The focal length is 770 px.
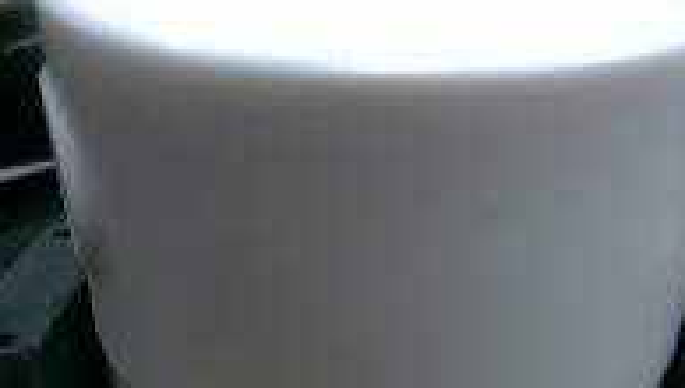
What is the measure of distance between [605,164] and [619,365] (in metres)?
0.021

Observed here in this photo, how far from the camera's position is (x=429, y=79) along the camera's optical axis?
0.049m

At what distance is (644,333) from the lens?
0.220 ft

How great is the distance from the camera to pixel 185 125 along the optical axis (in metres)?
0.053

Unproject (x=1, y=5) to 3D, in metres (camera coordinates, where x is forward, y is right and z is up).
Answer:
(1.247, -0.568, 0.315)

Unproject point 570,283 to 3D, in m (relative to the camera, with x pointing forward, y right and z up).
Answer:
(0.058, 0.017, -0.007)

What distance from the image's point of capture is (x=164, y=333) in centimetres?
6.4

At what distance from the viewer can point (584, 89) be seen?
51 millimetres

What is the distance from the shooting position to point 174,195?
56 millimetres

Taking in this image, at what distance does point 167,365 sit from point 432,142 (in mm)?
31

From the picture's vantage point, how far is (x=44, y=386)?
69 millimetres

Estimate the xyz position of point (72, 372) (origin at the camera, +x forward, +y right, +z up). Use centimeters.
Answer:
(7.6, -2.8, -1.8)

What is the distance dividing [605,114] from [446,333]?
0.062 ft

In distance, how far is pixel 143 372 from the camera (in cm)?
6.8

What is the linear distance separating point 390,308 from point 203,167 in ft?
0.056

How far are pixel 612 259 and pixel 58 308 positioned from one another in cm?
5.1

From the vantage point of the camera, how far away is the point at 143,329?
6.5cm
